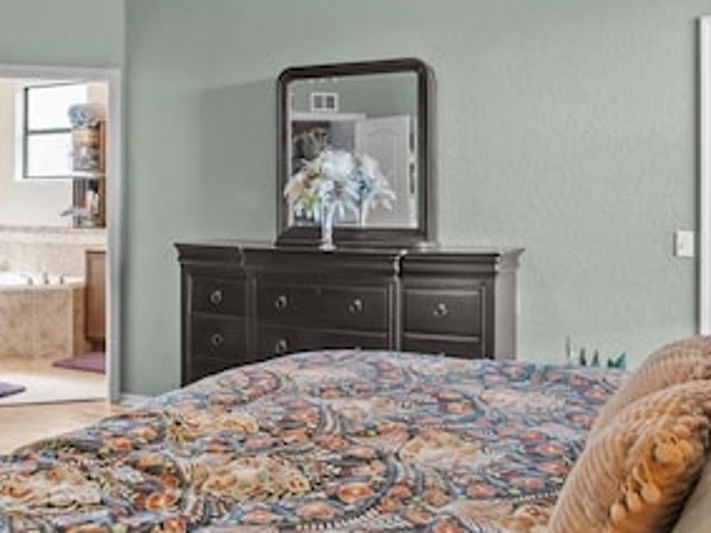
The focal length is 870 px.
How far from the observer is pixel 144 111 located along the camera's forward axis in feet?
17.2

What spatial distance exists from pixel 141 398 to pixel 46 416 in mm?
598

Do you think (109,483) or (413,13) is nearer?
(109,483)

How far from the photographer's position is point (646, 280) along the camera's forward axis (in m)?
4.16

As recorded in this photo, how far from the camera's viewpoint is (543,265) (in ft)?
14.2

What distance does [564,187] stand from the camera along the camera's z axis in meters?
4.28

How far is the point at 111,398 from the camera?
17.8 ft

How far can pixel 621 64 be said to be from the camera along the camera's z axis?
4.12 meters

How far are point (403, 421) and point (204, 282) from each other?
2.65 metres

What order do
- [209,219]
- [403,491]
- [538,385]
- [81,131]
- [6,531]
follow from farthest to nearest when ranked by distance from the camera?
[81,131]
[209,219]
[538,385]
[403,491]
[6,531]

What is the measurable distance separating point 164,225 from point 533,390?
3317mm

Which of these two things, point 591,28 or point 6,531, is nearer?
point 6,531

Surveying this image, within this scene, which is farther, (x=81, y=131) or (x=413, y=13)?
(x=81, y=131)

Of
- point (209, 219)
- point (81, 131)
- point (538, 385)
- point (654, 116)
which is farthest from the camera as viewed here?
point (81, 131)

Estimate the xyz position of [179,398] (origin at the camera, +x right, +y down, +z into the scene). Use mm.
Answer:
(-451, 332, 2222)

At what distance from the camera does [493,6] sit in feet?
14.3

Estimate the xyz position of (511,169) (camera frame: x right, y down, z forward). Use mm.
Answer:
(757, -486, 4384)

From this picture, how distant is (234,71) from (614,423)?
4.09 m

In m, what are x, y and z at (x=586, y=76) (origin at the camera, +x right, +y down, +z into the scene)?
(1.08, -0.90, 4.19)

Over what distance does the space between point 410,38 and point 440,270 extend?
1.29m

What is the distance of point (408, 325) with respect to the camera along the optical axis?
13.6 feet

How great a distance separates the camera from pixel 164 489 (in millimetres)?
1619

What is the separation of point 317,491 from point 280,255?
2764 millimetres
